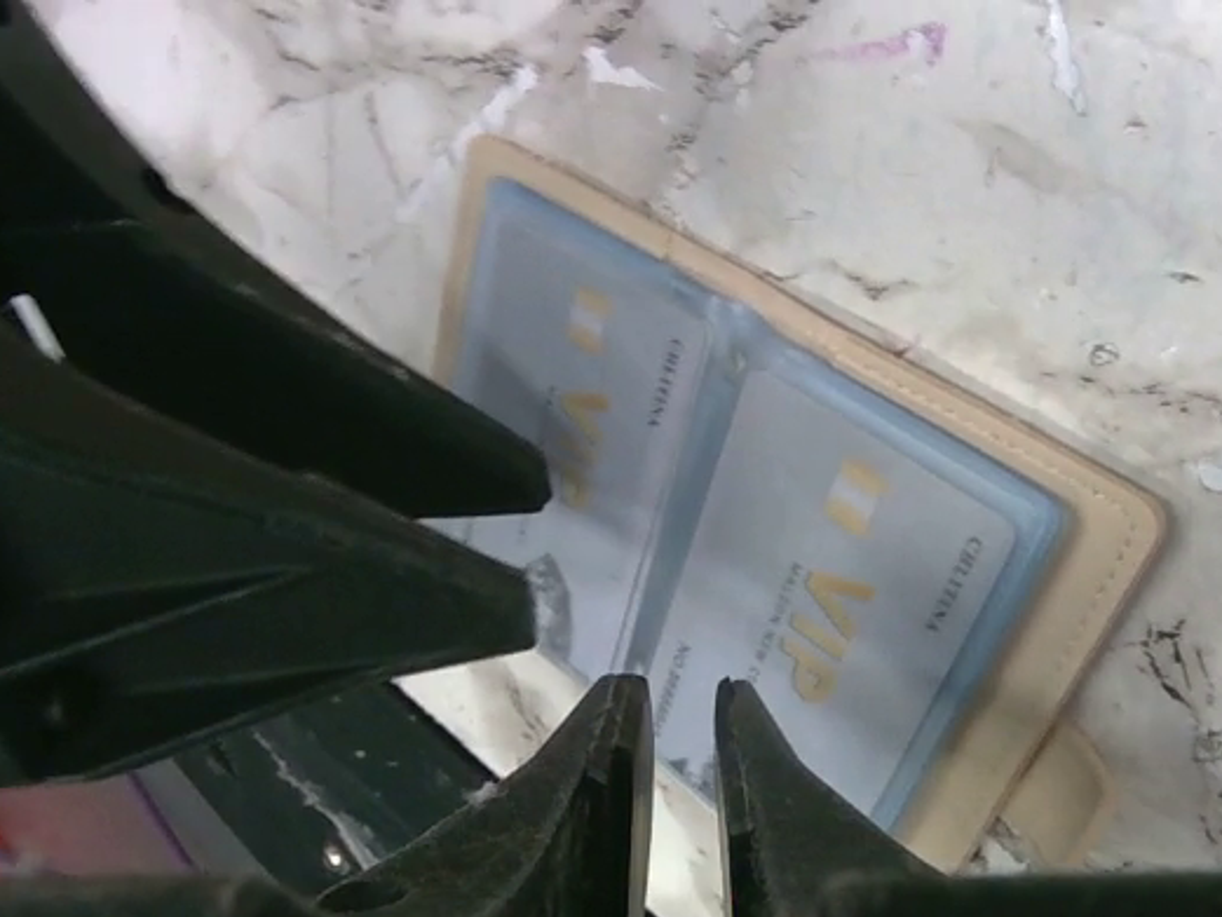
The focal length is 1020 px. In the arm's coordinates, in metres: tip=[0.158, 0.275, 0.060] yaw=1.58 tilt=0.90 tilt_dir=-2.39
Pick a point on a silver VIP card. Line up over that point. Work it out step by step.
Silver VIP card: pixel (845, 561)
Spot straight below the gripper: (854, 621)
Error right in the image ≈ -0.002 m
Error up in the image ≈ 0.011 m
Image right, in the arm's axes = (cos(yaw), sin(yaw)) = (cos(1.58), sin(1.58)) = (-0.009, 1.000)
Image up, in the arm's axes = (-sin(yaw), cos(yaw)) = (-1.000, -0.009)
Move = error right * image right + error up * image up = -0.002 * (-0.009, 1.000) + 0.011 * (-1.000, -0.009) = (-0.011, -0.002) m
Goal = tip + move = (0.158, 0.275) + (-0.011, -0.002) = (0.147, 0.273) m
Distance to move = sqrt((-0.011)^2 + (-0.002)^2) = 0.011 m
Already lined up (within 0.02 m)? 0.011 < 0.02, so yes
